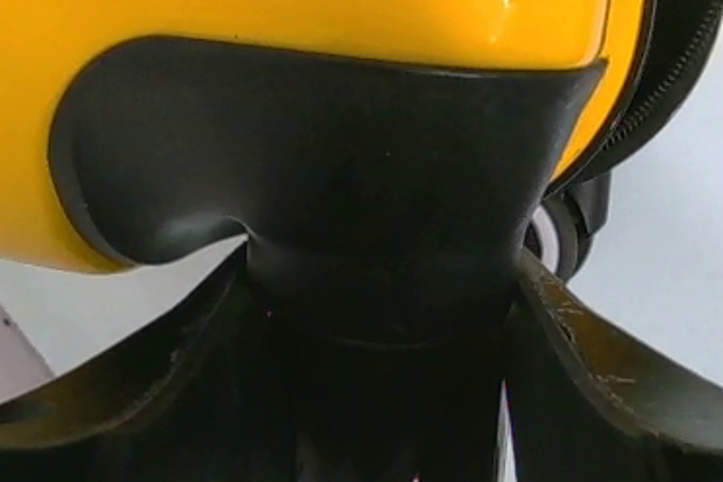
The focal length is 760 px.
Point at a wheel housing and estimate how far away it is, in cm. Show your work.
Location: (333, 152)
Opposite edges: (53, 176), (532, 204)
Apparent size = √((532 − 53)² + (204 − 176)²) = 480 px
Physical size ≈ 6.6 cm
Distance from the camera = focal length × physical size ÷ apparent size = 760 × 6.6 ÷ 480 = 10.4 cm
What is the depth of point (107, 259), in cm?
11.2
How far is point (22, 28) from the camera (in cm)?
9.8
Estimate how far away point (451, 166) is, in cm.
9.4
